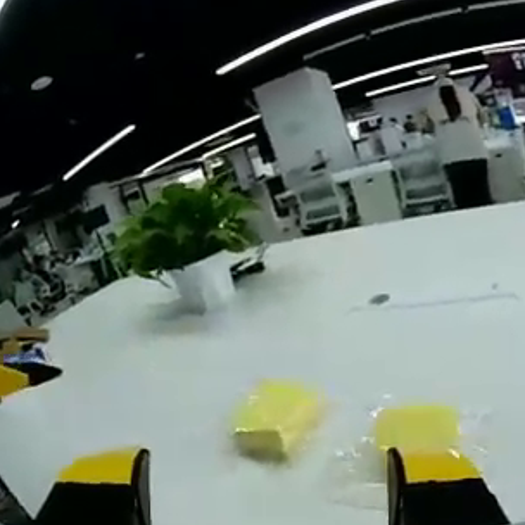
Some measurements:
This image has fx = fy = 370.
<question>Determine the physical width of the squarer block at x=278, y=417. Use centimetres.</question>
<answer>It's about 10.5 cm across.</answer>
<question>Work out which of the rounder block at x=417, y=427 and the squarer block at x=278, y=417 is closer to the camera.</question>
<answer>The rounder block is in front.</answer>
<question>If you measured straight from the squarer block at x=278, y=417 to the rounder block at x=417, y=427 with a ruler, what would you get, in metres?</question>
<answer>My estimate is 0.148 m.</answer>
